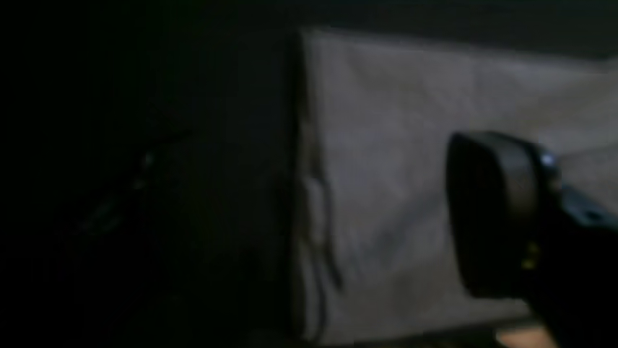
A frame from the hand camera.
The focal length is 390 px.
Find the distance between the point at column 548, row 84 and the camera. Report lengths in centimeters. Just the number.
27.9

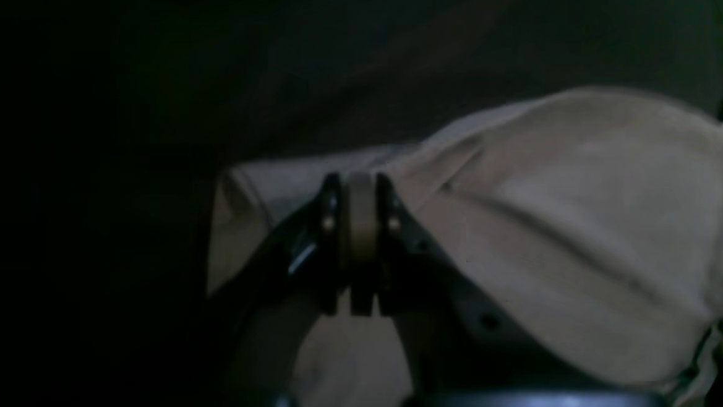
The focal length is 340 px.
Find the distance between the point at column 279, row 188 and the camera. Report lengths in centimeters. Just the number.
17.3

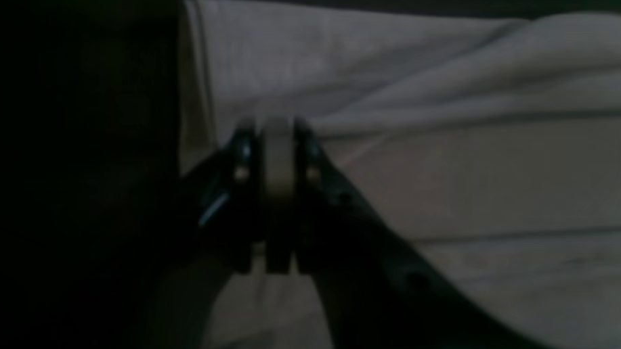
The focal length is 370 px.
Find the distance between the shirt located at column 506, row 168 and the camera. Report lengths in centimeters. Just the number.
21.8

